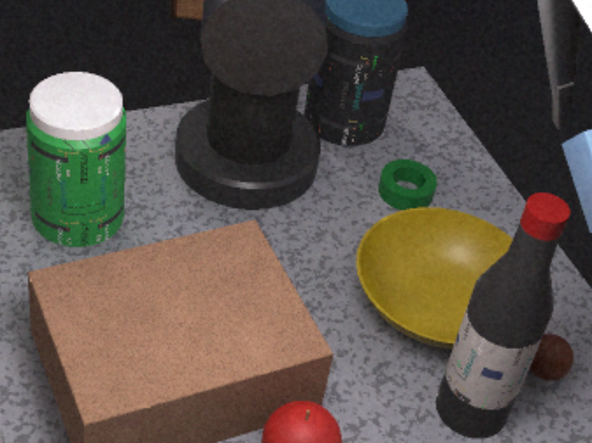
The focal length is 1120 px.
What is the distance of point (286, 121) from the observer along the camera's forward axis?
1043mm

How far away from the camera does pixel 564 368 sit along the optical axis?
938 millimetres

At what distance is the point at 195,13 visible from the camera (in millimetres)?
2695

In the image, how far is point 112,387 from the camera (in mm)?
808

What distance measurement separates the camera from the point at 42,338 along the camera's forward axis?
876mm

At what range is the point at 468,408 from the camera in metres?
0.886

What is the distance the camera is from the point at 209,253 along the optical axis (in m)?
0.916

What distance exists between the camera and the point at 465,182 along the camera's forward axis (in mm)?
1133

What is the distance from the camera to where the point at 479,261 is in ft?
3.386
